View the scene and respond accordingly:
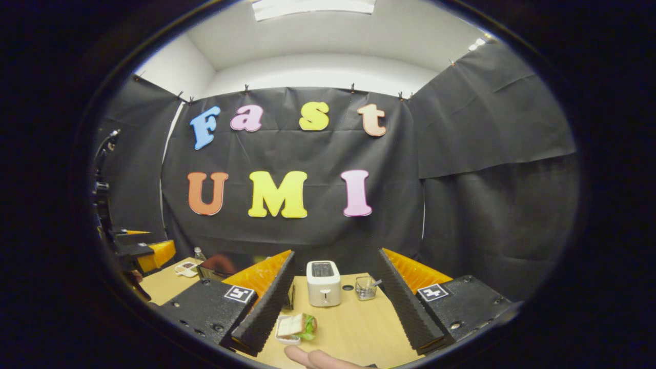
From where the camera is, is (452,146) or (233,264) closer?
(233,264)

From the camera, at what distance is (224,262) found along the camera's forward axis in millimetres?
505

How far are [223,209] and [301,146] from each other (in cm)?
64.9

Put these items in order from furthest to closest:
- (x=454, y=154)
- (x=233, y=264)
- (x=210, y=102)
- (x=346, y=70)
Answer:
(x=346, y=70), (x=210, y=102), (x=454, y=154), (x=233, y=264)

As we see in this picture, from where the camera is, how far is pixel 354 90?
3.262 feet

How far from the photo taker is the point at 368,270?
890mm

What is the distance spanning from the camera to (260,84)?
93.6cm

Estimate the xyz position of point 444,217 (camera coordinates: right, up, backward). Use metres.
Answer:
(0.659, -0.190, -0.753)

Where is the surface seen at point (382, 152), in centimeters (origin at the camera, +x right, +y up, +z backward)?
(33.3, 25.3, -96.2)

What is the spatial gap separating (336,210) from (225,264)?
2.165 feet

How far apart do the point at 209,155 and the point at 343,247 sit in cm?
107.0

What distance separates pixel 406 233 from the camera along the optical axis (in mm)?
936

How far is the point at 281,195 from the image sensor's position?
0.91 meters

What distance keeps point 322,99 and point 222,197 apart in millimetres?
967

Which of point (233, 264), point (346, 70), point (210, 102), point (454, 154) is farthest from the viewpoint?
point (346, 70)

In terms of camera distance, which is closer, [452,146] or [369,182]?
[452,146]

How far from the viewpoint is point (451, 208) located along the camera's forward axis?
0.71 meters

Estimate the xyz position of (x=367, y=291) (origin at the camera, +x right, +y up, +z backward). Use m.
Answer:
(0.161, -0.499, -0.551)

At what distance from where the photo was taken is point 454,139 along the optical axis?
643 millimetres

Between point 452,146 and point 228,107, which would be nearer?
point 452,146

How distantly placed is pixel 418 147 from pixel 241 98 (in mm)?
1317

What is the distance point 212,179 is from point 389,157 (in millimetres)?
1119

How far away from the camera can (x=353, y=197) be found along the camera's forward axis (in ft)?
3.06
